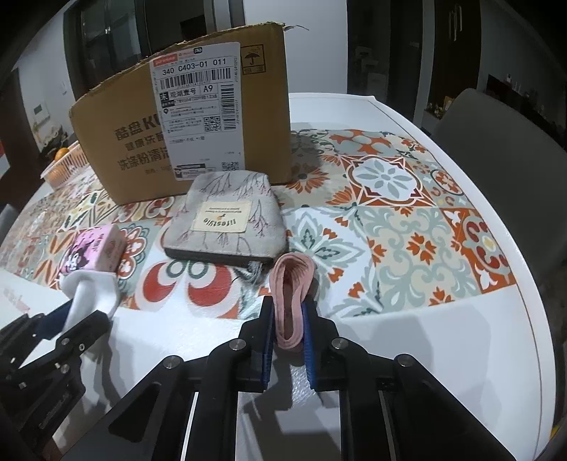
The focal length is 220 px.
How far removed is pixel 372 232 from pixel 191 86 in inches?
7.22

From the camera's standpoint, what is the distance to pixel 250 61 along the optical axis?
0.372ft

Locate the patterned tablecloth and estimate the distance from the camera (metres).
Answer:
(390,220), 0.171 metres

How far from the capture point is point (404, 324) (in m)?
0.115

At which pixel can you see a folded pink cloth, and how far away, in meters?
(292, 287), 0.133 meters

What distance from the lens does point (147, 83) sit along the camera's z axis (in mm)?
112

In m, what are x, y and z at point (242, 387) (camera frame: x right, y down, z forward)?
(-0.016, 0.051, 0.065)

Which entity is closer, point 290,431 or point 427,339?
point 290,431

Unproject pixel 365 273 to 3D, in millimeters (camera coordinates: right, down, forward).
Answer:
(54, 20, 141)

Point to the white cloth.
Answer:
[90,294]

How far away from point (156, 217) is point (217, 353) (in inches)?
7.01

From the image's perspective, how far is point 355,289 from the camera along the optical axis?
0.134 m

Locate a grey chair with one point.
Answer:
(496, 156)

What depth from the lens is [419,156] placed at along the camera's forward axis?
24.7 centimetres

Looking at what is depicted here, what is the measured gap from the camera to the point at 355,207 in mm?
182

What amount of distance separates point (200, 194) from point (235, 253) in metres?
0.067

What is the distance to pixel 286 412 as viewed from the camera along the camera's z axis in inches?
3.52

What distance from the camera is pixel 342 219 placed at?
175 millimetres

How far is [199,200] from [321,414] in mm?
177

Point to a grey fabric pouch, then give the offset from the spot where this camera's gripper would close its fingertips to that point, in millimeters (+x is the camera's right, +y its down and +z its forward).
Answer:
[223, 220], offset (-49, -55, 31)

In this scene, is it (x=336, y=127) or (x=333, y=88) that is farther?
(x=333, y=88)

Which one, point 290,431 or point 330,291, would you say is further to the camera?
point 330,291
